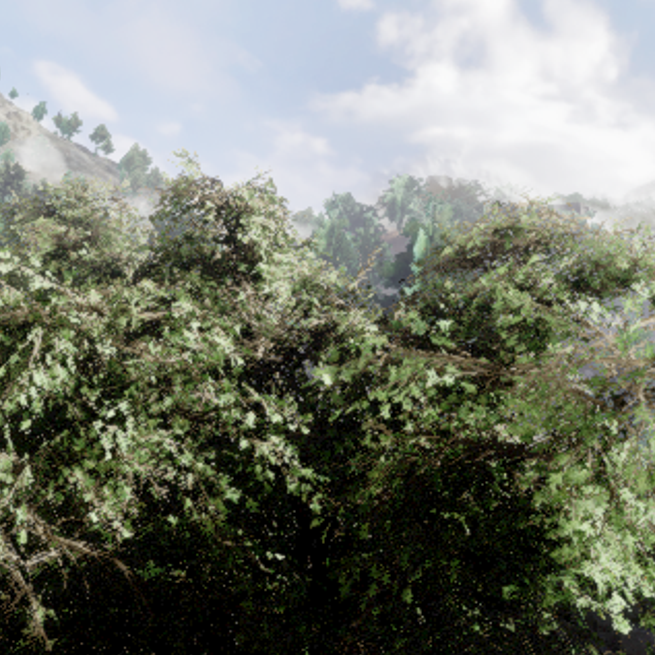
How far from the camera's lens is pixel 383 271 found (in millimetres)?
28876

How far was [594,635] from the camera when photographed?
5.10m

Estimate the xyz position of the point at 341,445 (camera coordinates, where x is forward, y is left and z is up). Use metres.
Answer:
(5.28, -0.07, -0.85)

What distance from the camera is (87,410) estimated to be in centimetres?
437

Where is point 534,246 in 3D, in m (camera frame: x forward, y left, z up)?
(7.38, -2.10, 0.90)

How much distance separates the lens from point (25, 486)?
3844mm

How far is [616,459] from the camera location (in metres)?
2.56

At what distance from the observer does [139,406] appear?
422 centimetres

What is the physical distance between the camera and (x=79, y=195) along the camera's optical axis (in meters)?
12.9

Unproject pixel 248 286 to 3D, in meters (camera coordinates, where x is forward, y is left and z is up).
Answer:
(6.86, 0.84, 0.45)

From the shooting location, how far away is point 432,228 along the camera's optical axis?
28039 millimetres

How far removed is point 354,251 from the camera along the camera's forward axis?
44.8 meters
